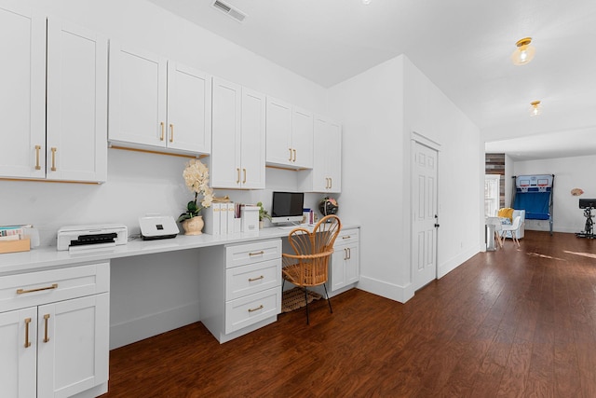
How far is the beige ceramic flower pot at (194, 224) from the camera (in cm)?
234.4
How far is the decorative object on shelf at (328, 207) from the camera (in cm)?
363.7
